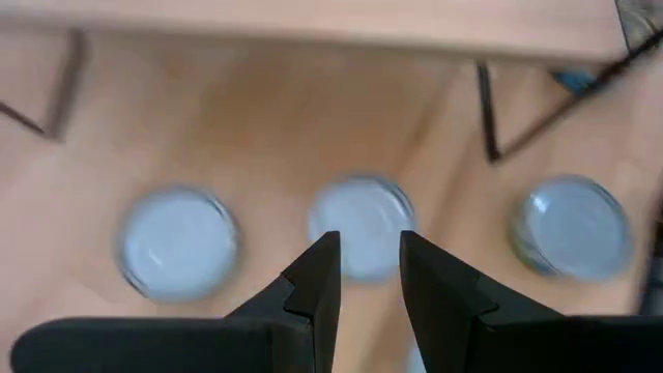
How far back from the lens is the spot at <326, 198>?
27.1 cm.
Tell which is farther away: the spot at <126, 290> or the spot at <365, 98>.
The spot at <365, 98>.
Find the depth of the spot at <369, 273>.
26.3 cm.
Estimate depth: the spot at <104, 147>.
29.5 cm.
I'd like the distance from the camera to the spot at <305, 69>.
33.6 cm.
Would you say the spot at <5, 176> sits under 48 cm away from the camera? Yes or no?
Yes.
How far from the spot at <104, 147> is the spot at <126, 290>?
12.8 cm.
Judging from the image, how far is the spot at <5, 176> from the spot at <369, 273>?
31.5 cm.
